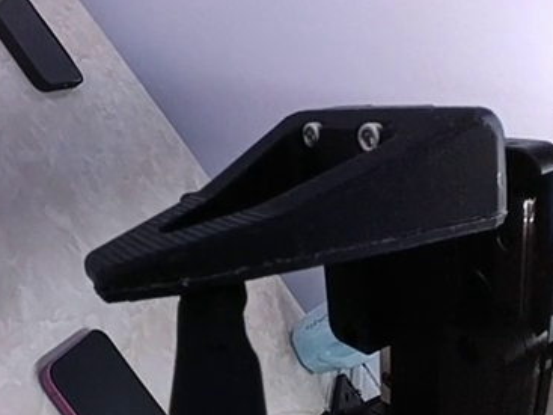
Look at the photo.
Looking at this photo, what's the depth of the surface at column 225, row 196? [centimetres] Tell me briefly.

That's 10.9 centimetres.

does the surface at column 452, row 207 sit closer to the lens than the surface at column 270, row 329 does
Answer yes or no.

yes

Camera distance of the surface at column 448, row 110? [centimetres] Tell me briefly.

Approximately 9.7 centimetres.

